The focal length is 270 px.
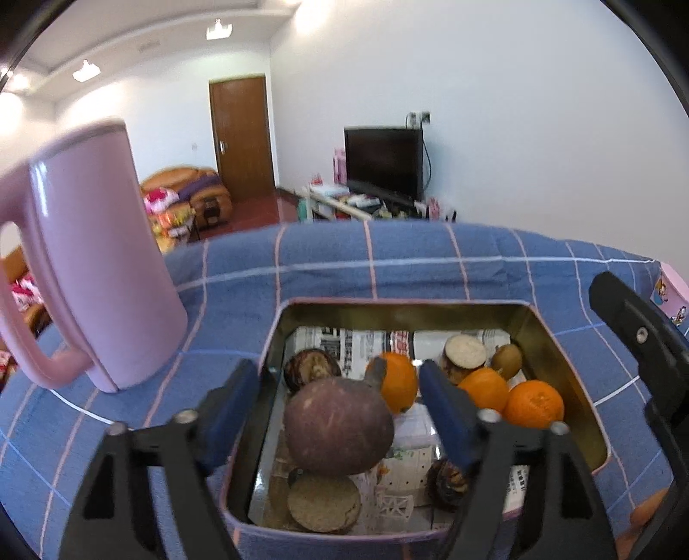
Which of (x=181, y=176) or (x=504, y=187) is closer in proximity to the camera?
(x=504, y=187)

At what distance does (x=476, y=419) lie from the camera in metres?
0.07

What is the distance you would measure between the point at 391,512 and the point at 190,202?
3196 millimetres

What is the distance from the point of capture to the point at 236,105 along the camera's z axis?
117.27 inches

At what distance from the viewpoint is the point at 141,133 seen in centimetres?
241.7

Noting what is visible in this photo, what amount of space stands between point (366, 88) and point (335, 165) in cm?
74.2

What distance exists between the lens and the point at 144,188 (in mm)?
2530

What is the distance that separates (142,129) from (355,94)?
309.2 centimetres

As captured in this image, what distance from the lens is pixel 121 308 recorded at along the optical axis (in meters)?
0.16

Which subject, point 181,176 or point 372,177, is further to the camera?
point 181,176

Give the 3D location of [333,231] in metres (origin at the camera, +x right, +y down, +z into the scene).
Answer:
(-0.004, -0.063, 0.261)

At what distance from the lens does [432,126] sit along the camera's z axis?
1.23 metres

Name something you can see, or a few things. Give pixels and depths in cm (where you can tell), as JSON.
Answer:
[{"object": "round purple fruit", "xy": [338, 426], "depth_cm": 7.6}, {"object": "kiwi", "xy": [507, 359], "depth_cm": 15.8}, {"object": "tall pink kettle", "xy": [90, 267]}, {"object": "pink-sided tin box", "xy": [568, 379]}]

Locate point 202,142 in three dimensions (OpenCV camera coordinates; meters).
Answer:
(-1.967, -2.224, 3.019)

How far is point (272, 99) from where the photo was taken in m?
3.15

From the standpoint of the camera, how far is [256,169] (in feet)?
12.02

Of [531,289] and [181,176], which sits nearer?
[531,289]

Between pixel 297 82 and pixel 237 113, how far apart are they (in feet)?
4.11
